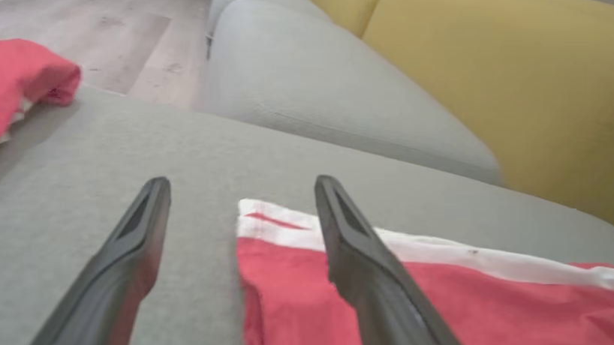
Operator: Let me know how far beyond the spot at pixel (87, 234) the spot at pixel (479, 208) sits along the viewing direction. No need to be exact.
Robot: Approximately 0.24 m.
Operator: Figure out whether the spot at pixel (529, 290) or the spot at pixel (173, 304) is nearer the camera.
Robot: The spot at pixel (173, 304) is in front.
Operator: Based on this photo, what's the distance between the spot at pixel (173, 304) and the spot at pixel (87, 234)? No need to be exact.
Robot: Roughly 0.07 m.
